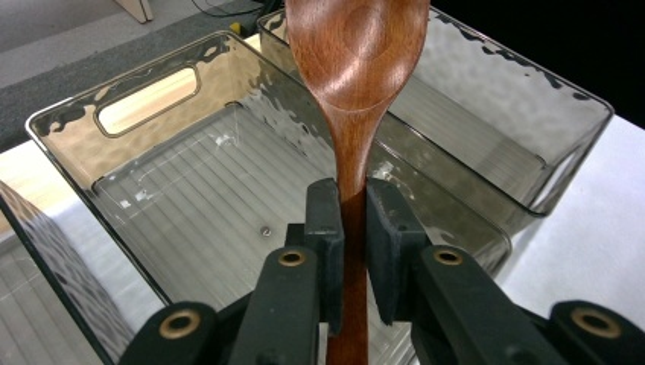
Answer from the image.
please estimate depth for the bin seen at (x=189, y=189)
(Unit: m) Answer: 0.268
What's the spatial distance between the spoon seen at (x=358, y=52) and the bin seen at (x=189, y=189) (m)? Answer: 0.223
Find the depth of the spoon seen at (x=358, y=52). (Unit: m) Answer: 0.083
